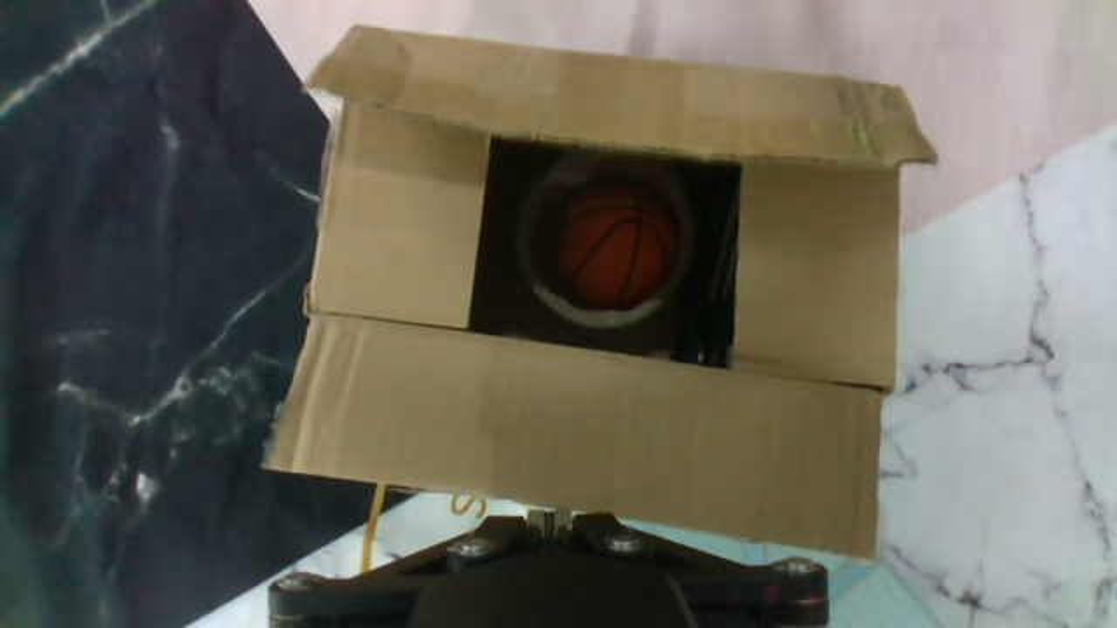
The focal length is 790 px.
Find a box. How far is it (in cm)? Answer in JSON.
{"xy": [437, 407], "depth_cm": 27.0}
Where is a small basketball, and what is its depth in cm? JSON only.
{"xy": [618, 238], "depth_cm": 36.6}
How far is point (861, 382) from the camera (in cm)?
27.3
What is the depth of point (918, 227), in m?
0.419
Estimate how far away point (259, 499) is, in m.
0.429
